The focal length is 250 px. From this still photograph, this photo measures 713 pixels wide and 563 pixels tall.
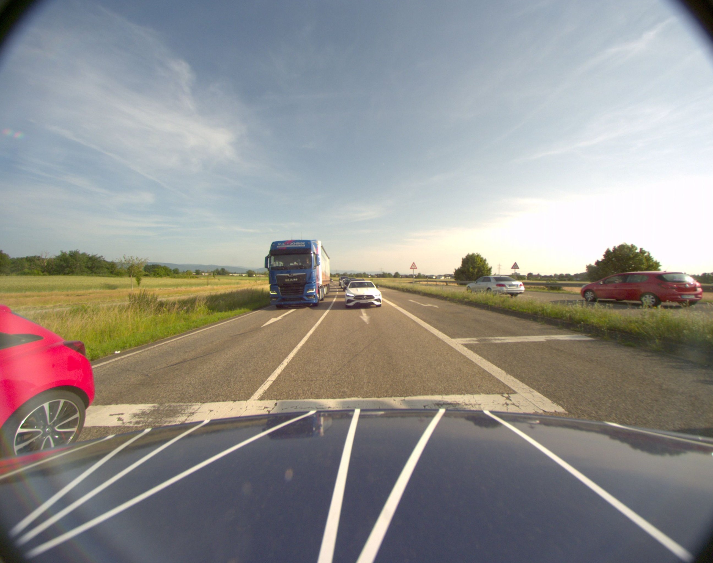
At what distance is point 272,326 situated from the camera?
9190 millimetres

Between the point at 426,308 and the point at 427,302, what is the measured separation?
2.79 m

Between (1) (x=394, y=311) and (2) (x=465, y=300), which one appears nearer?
(1) (x=394, y=311)

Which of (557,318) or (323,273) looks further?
(323,273)

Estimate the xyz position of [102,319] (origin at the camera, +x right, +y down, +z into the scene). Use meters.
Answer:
(-7.69, 1.06, 7.53)

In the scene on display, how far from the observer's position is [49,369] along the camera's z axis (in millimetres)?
2200

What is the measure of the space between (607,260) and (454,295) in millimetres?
21955

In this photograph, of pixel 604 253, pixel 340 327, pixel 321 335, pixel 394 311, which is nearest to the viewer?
pixel 321 335

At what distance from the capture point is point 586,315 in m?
7.39

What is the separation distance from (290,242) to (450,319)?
29.0 ft

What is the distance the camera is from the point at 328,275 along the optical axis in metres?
25.0

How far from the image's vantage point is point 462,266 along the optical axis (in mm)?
42028

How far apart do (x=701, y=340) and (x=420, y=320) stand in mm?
6186

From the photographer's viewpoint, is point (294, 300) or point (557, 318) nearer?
point (557, 318)

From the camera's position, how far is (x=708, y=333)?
4732mm

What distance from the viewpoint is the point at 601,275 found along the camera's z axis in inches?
979

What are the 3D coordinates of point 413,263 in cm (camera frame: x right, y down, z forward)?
(575, -217, 2616)

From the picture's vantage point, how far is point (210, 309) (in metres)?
15.2

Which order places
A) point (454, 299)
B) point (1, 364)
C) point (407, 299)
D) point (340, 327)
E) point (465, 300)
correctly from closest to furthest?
point (1, 364), point (340, 327), point (465, 300), point (454, 299), point (407, 299)

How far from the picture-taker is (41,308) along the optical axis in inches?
717

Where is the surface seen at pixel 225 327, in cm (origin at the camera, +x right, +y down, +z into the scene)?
(-480, 158, 907)

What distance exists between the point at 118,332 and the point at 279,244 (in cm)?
746

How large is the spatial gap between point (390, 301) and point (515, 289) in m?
7.29
